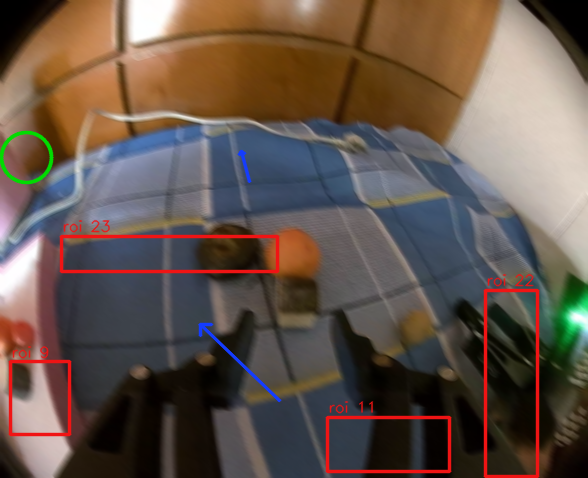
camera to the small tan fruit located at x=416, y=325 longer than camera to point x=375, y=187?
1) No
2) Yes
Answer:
1
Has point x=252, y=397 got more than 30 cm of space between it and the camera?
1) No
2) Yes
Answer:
1
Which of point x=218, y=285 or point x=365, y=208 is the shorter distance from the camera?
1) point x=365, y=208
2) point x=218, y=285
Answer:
2
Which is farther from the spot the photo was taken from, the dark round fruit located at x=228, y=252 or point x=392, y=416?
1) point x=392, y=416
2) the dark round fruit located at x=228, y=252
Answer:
2
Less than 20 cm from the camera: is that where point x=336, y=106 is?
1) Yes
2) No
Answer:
2
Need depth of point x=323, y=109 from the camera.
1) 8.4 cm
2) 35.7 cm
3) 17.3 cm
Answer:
2
